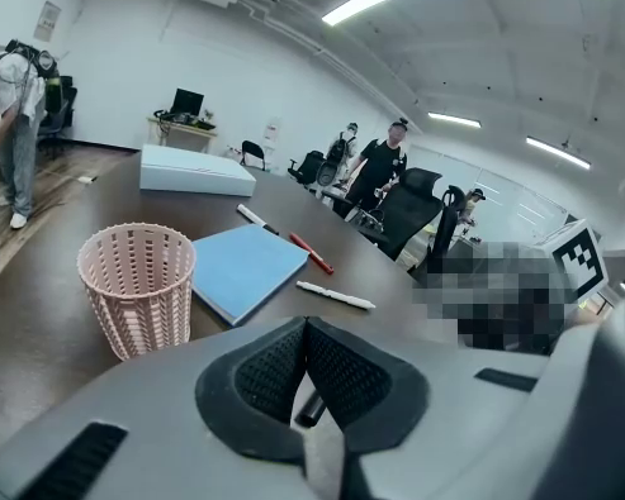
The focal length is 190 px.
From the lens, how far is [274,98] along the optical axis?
9.472 feet

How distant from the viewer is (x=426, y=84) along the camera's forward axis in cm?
321.5

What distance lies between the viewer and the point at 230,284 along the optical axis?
0.791 feet

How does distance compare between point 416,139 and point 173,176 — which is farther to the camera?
point 416,139

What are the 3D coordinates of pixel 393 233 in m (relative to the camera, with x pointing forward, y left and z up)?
(1.117, -0.494, 0.093)

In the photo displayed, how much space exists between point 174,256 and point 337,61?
4379 mm

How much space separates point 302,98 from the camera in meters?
3.097

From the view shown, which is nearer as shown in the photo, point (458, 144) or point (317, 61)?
point (317, 61)

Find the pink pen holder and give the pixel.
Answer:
(136,293)

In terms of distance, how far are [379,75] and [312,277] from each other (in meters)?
5.051

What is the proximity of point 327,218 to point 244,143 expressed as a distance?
2.442 metres

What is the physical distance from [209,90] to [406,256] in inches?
180.88

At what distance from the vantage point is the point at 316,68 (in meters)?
2.836

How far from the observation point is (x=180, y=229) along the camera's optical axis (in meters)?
0.302

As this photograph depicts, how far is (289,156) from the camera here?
12.130 feet

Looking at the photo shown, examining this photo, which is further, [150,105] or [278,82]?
[278,82]

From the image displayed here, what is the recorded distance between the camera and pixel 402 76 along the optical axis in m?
3.358

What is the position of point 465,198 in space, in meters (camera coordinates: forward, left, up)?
(1.072, -1.043, 0.320)
